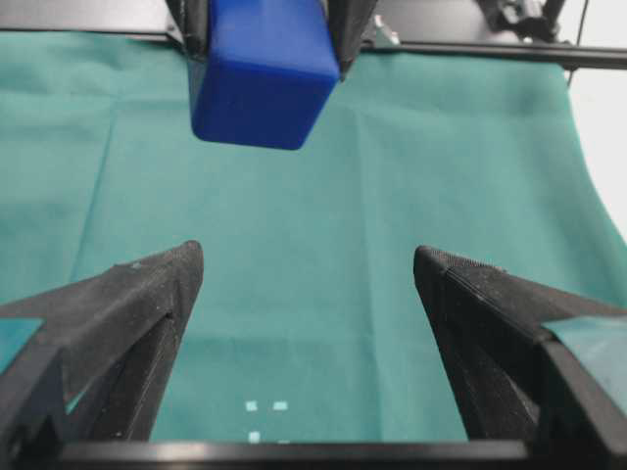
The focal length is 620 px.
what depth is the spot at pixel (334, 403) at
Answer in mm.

450

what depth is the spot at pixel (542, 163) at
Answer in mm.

611

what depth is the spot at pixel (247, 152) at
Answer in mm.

595

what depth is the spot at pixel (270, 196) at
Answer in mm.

564

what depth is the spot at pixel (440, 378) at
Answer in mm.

467

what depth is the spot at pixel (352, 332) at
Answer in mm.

486

